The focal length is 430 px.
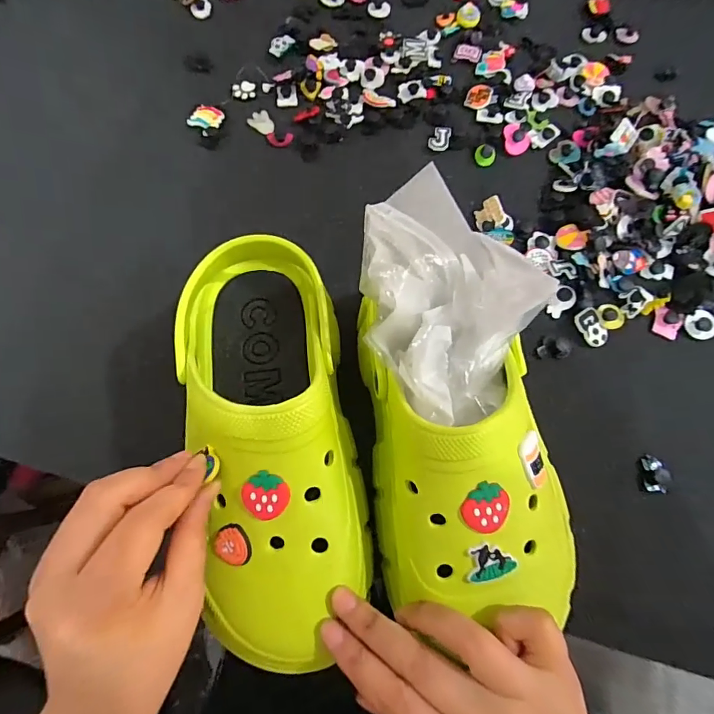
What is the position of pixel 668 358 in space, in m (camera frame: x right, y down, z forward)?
(0.251, 0.001, 0.350)

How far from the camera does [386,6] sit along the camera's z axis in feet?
1.559

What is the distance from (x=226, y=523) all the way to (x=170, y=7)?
547mm

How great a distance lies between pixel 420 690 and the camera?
19.9 centimetres

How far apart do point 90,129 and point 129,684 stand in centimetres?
45.9

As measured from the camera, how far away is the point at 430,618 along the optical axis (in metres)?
0.207

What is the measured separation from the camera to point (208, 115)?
423 mm

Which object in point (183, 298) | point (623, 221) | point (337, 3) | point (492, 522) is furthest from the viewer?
point (337, 3)

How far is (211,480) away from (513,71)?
0.475m

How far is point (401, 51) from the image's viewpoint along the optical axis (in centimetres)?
44.9

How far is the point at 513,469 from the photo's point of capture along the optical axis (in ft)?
0.746

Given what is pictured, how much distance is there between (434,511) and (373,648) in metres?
0.071

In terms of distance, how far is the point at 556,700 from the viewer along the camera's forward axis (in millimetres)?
198

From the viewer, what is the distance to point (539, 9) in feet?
1.541

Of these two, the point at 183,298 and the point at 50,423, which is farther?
the point at 50,423

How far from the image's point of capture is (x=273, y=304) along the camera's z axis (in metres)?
0.302

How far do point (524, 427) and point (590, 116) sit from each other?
0.354 metres

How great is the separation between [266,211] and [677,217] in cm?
35.5

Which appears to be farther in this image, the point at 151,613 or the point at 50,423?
the point at 50,423

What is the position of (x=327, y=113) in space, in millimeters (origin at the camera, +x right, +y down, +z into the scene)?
(-29, -238, 426)

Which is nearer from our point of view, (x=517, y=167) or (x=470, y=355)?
(x=470, y=355)

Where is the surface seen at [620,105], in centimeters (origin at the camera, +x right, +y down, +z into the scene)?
(25.1, -24.0, 41.5)

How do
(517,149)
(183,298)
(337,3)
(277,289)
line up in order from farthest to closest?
(337,3) > (517,149) > (277,289) > (183,298)
